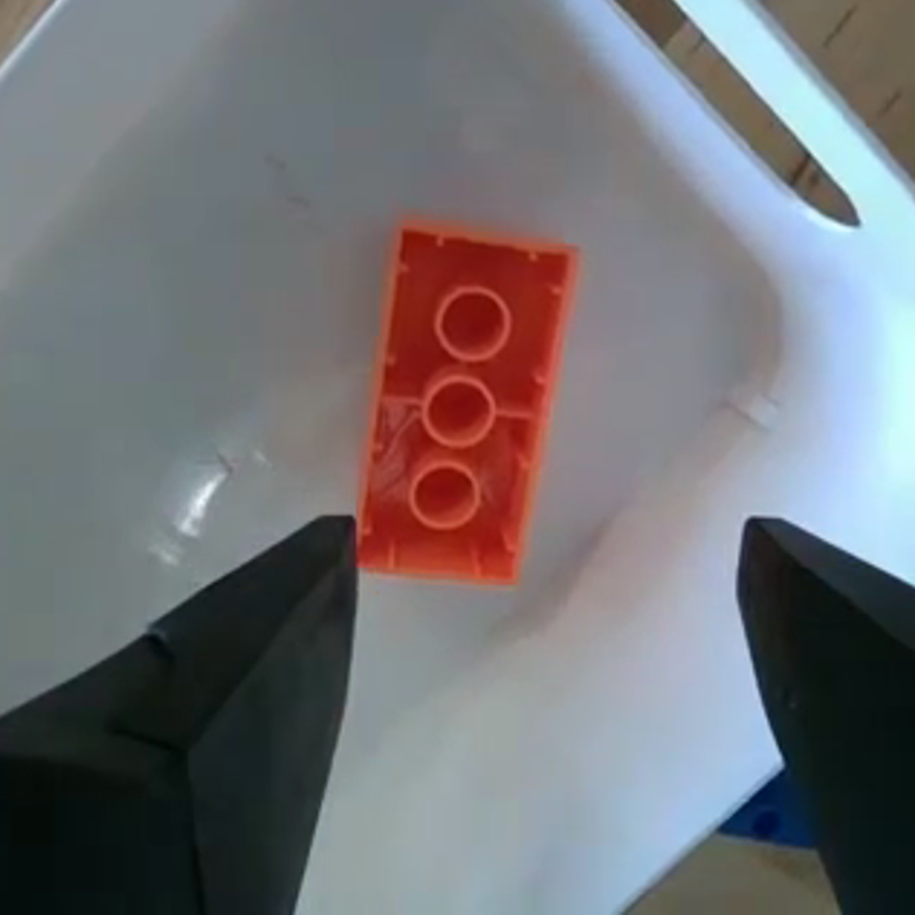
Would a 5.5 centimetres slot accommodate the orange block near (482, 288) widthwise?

yes

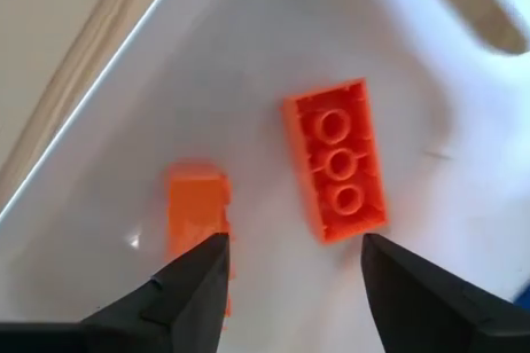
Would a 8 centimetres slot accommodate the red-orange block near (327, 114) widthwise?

yes

